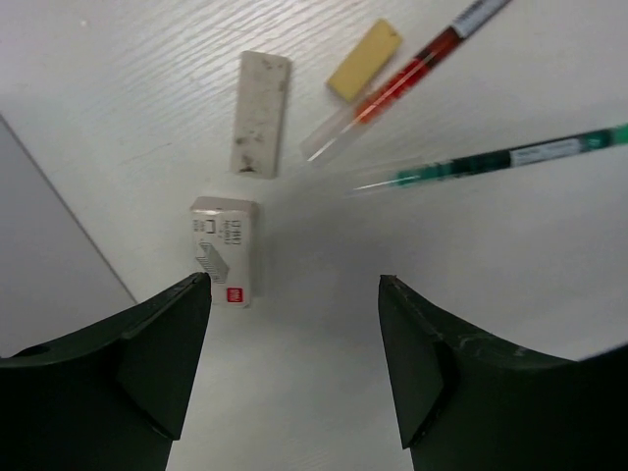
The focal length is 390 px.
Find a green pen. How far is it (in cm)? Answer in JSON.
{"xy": [374, 181], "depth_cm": 19.2}
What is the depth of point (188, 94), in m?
0.180
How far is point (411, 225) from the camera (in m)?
0.200
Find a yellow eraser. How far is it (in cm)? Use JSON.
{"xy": [380, 43], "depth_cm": 15.1}
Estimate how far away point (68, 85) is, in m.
0.179
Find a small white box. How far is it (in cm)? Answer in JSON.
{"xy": [223, 223], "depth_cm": 18.9}
